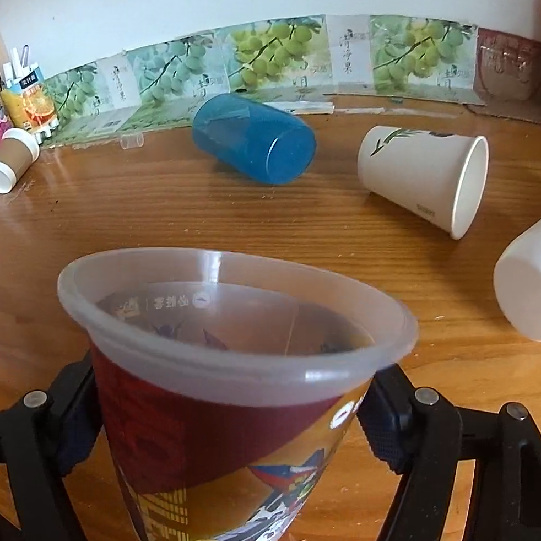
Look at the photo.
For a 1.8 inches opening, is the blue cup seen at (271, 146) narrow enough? no
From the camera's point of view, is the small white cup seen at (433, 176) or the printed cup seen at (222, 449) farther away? Given the printed cup seen at (222, 449) and the small white cup seen at (433, 176), the farther one from the lens is the small white cup.
